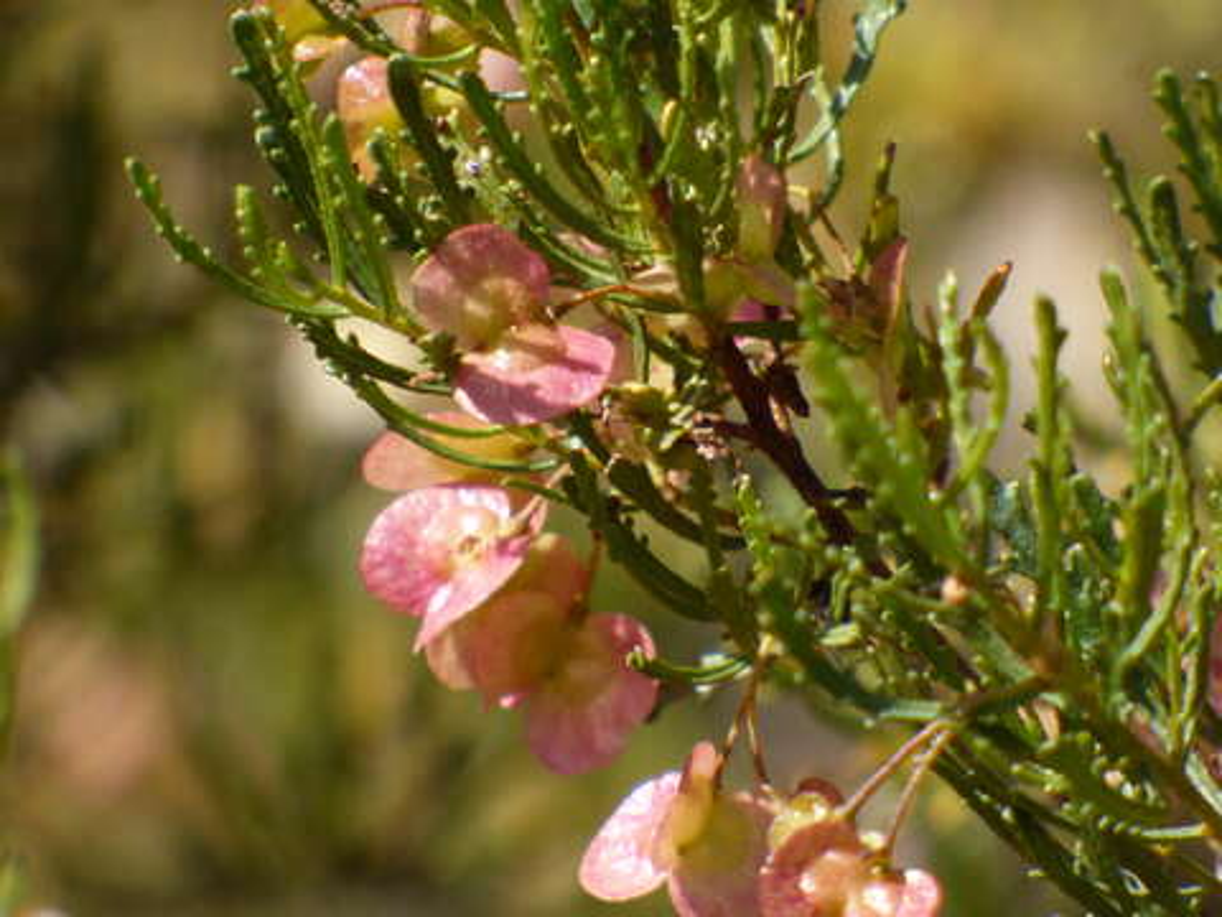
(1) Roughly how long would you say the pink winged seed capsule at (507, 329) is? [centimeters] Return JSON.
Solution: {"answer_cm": 1.5}
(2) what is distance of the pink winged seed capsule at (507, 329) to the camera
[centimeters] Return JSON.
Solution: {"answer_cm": 18.6}
